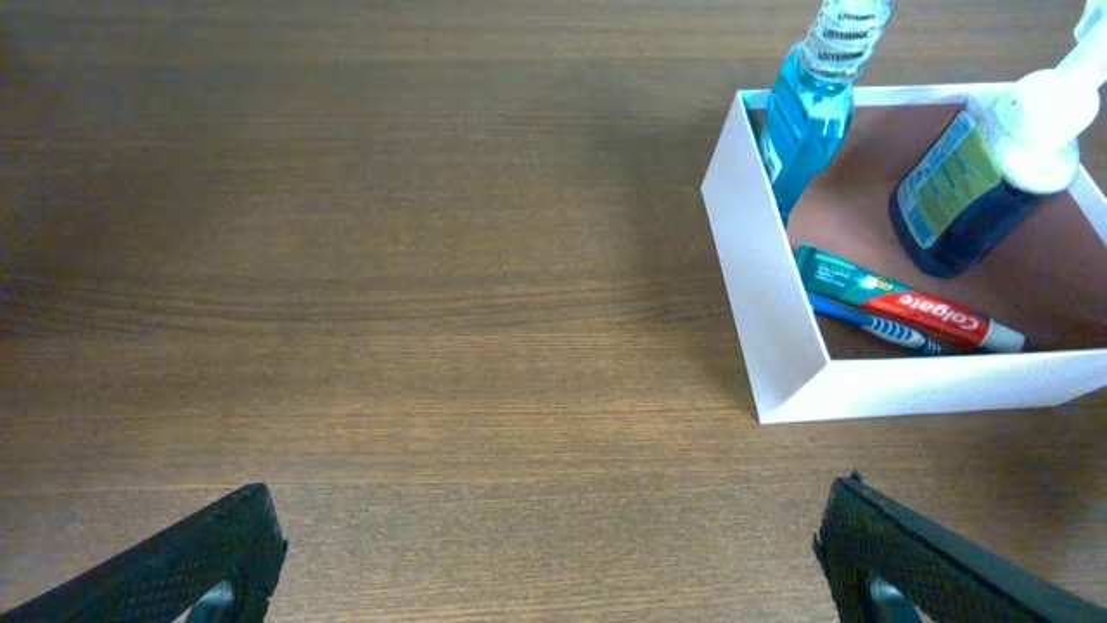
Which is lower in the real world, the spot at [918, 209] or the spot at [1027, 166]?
the spot at [918, 209]
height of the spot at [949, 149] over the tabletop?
0.075 meters
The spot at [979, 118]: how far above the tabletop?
0.101 meters
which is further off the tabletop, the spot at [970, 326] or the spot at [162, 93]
the spot at [970, 326]
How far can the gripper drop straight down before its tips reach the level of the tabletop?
0.232 meters
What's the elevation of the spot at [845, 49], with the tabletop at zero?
0.163 meters
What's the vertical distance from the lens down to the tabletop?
0.331 meters
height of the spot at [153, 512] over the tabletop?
0.000 meters
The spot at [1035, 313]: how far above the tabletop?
0.019 meters
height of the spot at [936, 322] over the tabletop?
0.019 meters
